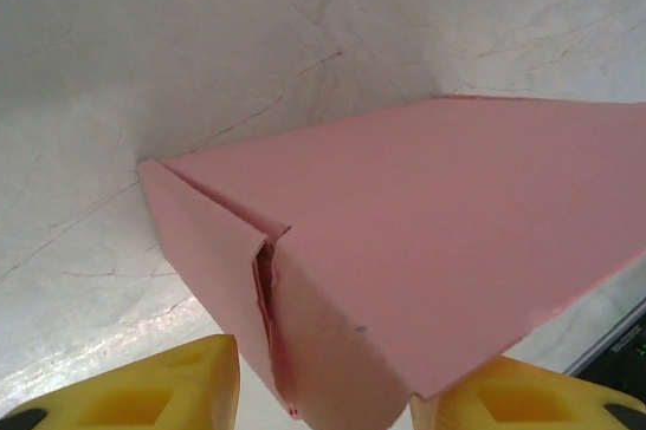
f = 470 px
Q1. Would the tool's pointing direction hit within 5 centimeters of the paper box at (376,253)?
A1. yes

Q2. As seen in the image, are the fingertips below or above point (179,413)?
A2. above

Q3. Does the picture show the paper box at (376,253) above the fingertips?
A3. yes

